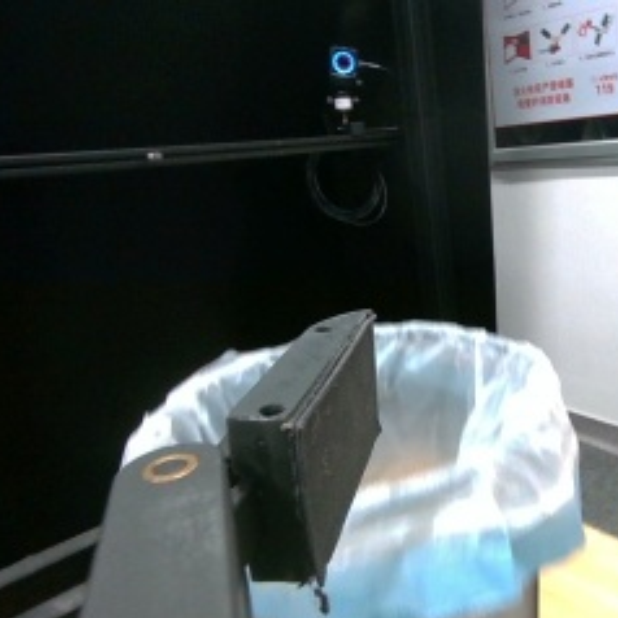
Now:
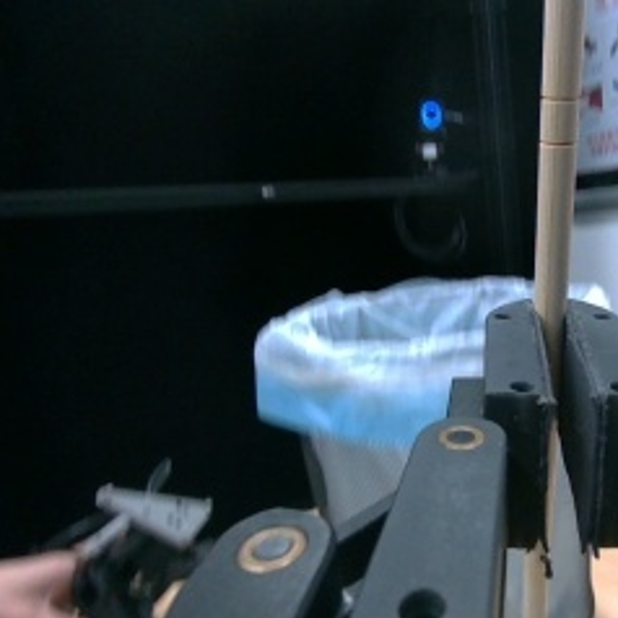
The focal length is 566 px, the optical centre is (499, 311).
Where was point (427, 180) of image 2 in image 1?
[341, 139]
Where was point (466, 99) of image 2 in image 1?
[382, 45]
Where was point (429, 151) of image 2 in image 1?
[343, 105]
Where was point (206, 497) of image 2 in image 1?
hidden
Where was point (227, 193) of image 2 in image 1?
[103, 158]
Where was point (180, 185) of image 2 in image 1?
[41, 150]
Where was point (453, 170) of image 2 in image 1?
[370, 127]
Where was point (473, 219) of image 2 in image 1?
[395, 179]
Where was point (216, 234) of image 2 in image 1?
[95, 207]
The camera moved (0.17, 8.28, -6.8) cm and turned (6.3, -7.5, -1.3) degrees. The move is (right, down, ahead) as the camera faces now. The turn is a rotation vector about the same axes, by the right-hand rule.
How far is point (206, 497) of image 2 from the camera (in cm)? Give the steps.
In image 1: hidden, so can't triangulate
Estimated depth ≈ 137.3 cm
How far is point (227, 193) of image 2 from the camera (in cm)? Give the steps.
In image 1: (103, 158)
Lens distortion: small
With the camera's turn undone = (103, 158) rotated by (-6.3, 7.5, 1.3) degrees = (214, 225)
Parallax in y = 225 - 193 = 32 px
Pixels from centre = 225 - 311 = -86 px
Depth = (focal length · move down - pixels from centre · move ahead) / parallax = (566 · 8.28 - (-86) · (-6.8)) / 32 = (4686.48 - 584.8) / 32 = 4101.68 / 32 = 128.2 cm
